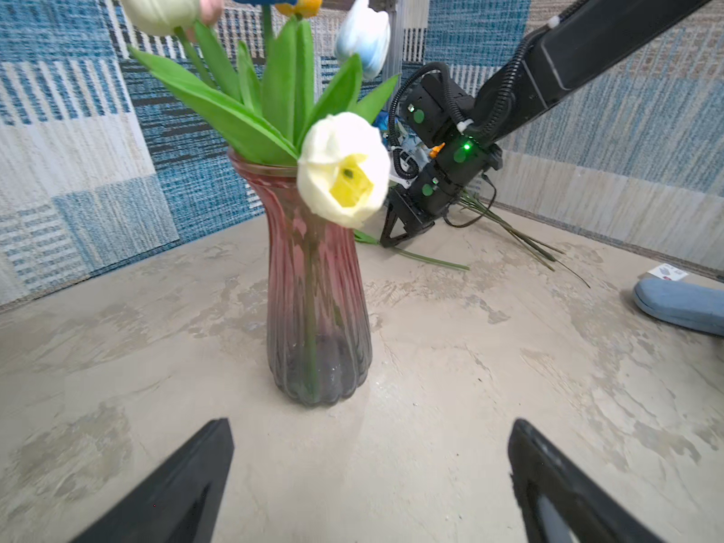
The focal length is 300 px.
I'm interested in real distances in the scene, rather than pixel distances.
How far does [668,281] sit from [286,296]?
499 millimetres

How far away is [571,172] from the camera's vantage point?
1.927 feet

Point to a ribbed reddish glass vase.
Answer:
[316,306]

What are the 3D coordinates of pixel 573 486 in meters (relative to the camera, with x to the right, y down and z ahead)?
(0.048, 0.046, 0.070)

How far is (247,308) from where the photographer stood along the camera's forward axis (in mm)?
400

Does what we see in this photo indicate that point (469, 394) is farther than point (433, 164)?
No

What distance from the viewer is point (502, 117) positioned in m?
0.323

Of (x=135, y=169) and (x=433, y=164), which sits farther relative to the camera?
(x=135, y=169)

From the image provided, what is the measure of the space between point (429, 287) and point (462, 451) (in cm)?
21.3

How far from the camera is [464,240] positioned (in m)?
0.548

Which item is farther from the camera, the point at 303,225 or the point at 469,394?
the point at 469,394

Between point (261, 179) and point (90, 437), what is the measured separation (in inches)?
10.72

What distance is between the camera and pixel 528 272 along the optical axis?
0.471 metres

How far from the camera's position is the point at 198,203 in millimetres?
553

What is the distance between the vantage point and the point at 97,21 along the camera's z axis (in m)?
0.378

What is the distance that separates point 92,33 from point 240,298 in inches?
14.26

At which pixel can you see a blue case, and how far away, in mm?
(716, 310), 363 mm

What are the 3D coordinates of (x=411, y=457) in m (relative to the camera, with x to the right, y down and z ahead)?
(0.041, 0.147, 0.261)

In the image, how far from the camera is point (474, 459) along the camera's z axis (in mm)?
260
